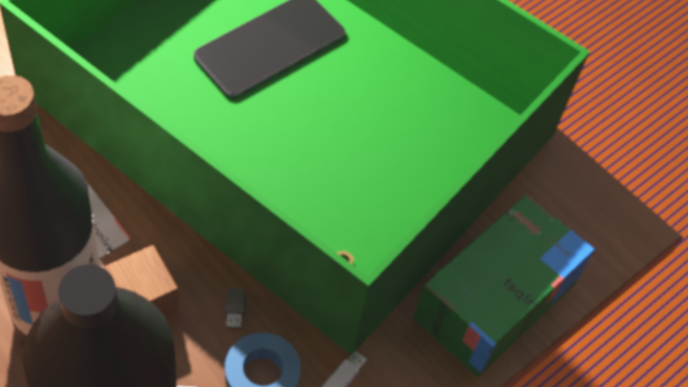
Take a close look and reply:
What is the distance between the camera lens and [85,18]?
41.48 inches

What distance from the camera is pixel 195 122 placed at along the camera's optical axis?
1.036 metres

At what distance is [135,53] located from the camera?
1073 mm

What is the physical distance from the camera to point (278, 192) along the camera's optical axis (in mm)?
1004

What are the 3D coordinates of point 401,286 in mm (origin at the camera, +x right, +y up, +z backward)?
(46, -75, -926)

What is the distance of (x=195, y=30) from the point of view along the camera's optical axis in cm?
109.5

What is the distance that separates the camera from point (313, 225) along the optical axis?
38.96 inches

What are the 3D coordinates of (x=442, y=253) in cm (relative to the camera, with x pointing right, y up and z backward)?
(8.3, -5.1, -98.0)

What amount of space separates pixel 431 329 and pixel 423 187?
0.465 ft

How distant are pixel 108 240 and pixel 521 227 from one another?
0.345 metres

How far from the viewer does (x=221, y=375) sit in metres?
0.909

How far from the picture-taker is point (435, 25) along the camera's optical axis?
1071 mm

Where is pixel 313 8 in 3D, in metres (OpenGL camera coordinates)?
(-0.030, 0.181, -1.114)

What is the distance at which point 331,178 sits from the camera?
1.018m
